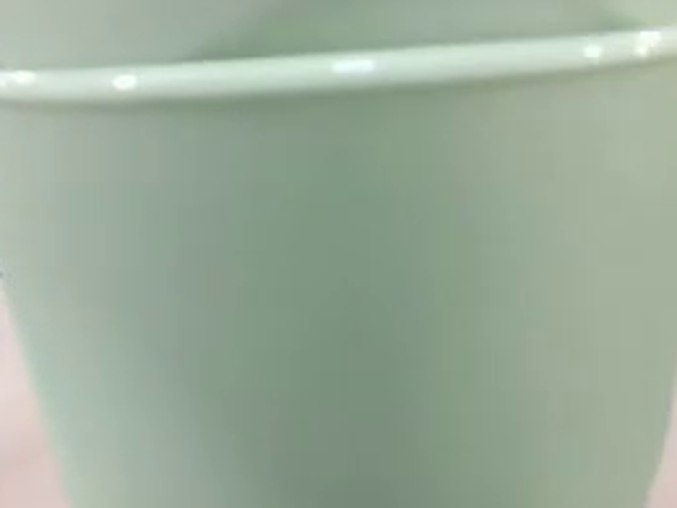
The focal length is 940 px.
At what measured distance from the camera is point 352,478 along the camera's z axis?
0.238 feet

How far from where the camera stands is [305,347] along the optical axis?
67mm

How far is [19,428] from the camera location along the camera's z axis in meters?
0.663

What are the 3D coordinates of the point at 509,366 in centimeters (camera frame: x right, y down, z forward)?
(1.3, 0.8, 7.0)

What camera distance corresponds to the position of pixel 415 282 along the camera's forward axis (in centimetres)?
6.5

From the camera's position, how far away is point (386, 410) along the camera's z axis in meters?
0.070

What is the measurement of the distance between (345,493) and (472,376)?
0.014 metres

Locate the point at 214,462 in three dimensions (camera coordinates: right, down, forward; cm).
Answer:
(-1.0, 1.7, 7.4)

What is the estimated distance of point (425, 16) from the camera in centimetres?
6.0

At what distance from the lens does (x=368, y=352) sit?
0.221ft

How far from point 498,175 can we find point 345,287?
0.013m

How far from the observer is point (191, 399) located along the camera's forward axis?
7.2 cm

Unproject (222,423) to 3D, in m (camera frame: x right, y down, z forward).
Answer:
(-0.009, 0.013, 0.072)

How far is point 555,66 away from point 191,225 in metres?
0.027

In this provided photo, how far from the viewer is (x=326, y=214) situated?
63 millimetres
